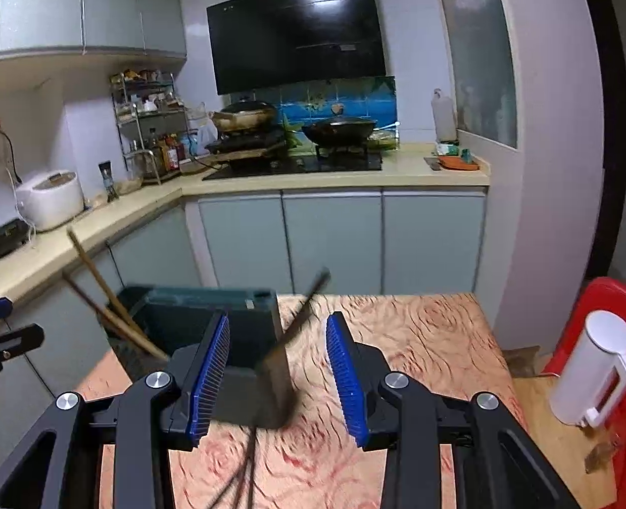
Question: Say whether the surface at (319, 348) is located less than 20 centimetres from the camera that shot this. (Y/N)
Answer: N

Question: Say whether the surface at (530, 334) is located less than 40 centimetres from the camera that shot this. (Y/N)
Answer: N

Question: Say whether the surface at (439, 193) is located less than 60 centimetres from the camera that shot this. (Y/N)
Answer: N

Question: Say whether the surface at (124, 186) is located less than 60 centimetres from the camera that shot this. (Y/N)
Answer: N

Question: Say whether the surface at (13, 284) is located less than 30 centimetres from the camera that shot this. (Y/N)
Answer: N

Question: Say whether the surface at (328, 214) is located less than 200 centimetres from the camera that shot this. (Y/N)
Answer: Y

